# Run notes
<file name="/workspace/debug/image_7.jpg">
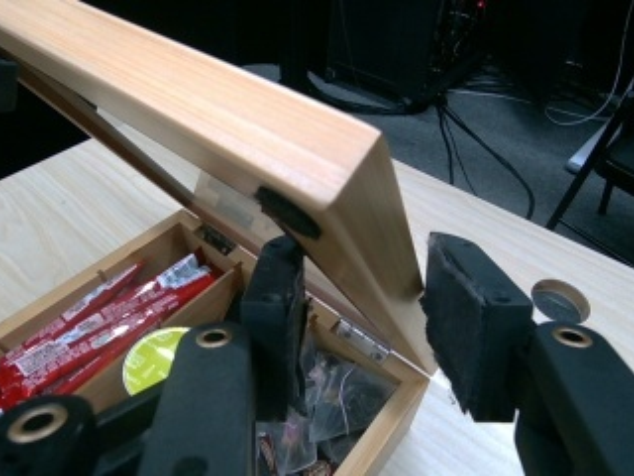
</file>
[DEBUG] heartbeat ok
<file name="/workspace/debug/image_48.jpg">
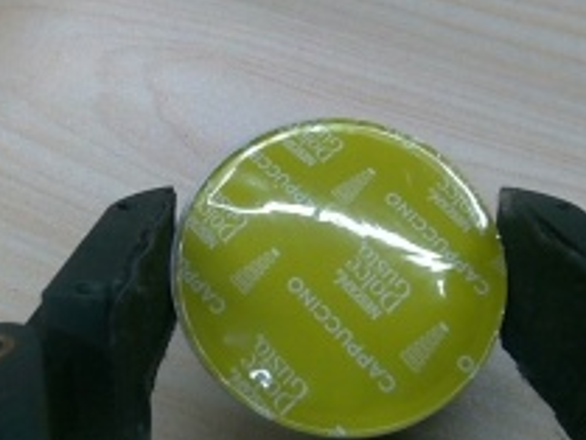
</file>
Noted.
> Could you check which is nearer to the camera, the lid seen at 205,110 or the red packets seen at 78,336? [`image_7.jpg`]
The lid sits closer.
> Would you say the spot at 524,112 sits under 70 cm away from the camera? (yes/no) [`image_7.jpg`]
no
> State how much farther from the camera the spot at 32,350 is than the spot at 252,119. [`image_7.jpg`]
Estimated 20 cm.
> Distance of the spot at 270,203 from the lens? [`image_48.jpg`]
Roughly 8 cm.
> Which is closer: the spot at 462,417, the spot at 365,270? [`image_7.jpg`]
The spot at 365,270 is in front.
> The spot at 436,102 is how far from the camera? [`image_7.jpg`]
It's 178 cm away.
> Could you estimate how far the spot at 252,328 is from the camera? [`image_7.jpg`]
The spot at 252,328 sits about 7 cm away.
